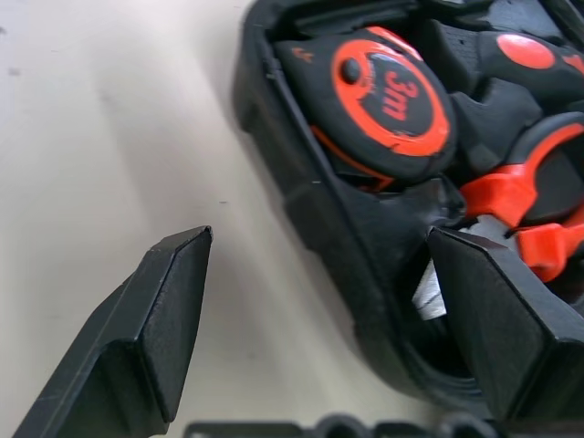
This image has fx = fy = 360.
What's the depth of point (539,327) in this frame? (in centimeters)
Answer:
6.1 cm
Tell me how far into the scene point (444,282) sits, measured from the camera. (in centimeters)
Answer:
9.5 cm
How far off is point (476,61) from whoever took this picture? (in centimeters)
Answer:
13.9 cm
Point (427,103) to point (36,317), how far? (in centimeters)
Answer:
12.6 cm
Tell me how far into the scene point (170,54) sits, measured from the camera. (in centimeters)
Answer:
11.9 cm
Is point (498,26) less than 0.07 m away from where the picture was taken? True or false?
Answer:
False
